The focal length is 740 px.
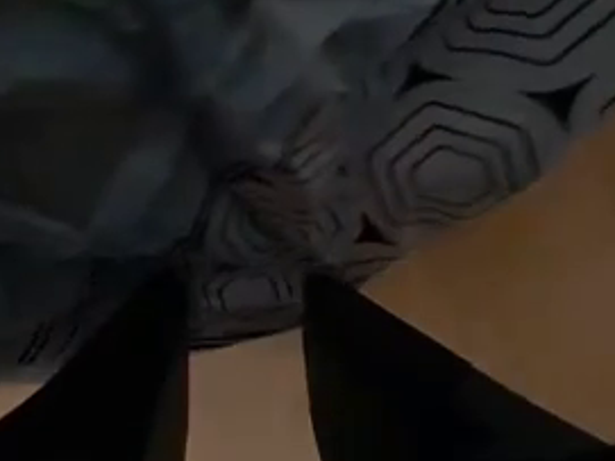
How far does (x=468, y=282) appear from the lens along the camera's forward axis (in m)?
0.216

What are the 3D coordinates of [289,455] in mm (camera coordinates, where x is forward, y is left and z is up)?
(227, 6, -67)

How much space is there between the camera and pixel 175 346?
0.281 feet

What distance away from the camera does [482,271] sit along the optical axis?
8.46 inches

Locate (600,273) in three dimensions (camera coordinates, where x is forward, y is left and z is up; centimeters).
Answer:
(20.2, -7.2, -1.0)

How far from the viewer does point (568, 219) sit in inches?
8.23

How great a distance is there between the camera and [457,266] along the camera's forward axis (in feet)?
0.713

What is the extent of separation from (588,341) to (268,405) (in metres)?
0.092

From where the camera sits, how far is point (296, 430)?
0.746 ft

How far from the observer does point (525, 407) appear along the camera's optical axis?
7.1 centimetres

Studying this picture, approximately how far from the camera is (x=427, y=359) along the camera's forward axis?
81mm

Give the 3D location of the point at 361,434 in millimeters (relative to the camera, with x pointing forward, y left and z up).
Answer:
(82, -5, -22)

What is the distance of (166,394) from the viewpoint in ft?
0.260
